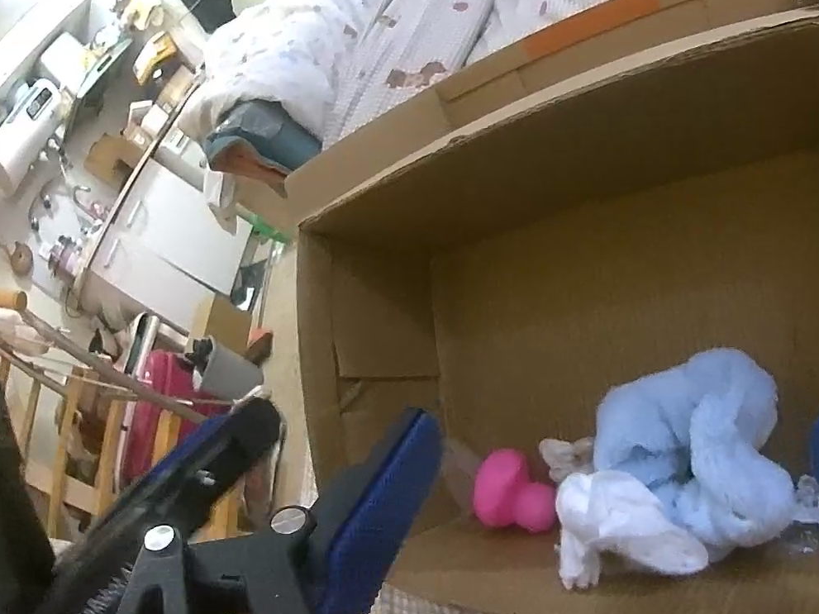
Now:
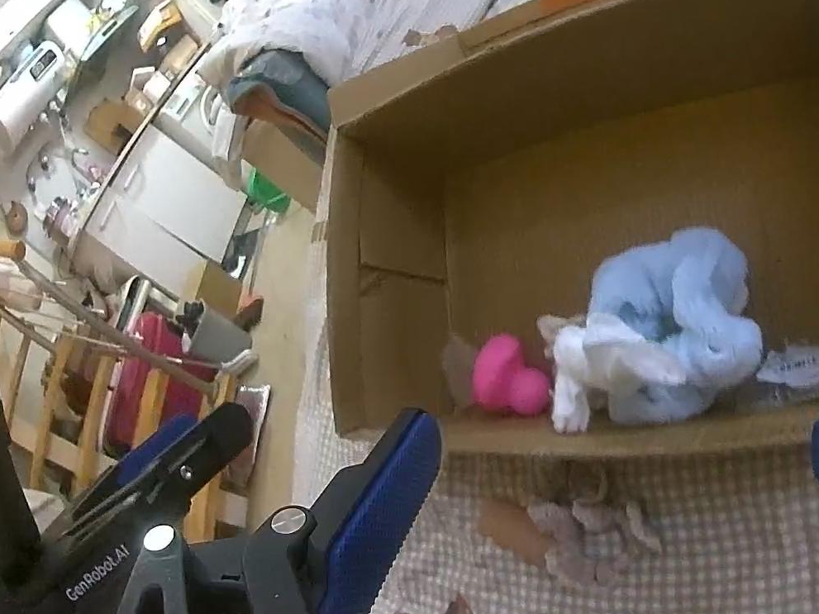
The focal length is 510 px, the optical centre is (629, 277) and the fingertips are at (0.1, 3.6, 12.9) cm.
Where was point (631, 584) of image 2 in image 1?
out of view
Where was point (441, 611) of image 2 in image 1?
out of view
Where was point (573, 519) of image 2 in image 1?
out of view
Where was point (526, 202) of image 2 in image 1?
[521, 292]
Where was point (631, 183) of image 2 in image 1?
[640, 274]
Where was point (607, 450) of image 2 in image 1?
out of view
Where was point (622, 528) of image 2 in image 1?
out of view
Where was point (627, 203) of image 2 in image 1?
[636, 299]
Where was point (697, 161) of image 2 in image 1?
[716, 249]
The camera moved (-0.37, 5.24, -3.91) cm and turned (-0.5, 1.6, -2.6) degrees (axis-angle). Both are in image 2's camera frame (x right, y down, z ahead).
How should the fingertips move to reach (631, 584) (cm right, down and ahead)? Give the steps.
In image 1: out of view, so can't triangulate
Depth ~ 21.6 cm
Right of the camera ~ 0.1 cm
Down from the camera ~ 14.9 cm
From the fingertips = (right, down, depth) - fingertips = (0.1, 14.9, 21.6) - (0.1, 3.6, 12.9) = (0.0, 11.3, 8.7) cm
Is that point where the fingertips would close? no
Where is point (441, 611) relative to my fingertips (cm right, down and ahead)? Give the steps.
In image 1: out of view, so can't triangulate
Depth ~ 24.6 cm
Right of the camera ~ -11.4 cm
Down from the camera ~ 20.3 cm
From the fingertips = (right, down, depth) - fingertips = (-11.4, 20.3, 24.6) - (0.1, 3.6, 12.9) = (-11.5, 16.7, 11.7) cm
Is that point where the fingertips would close? no
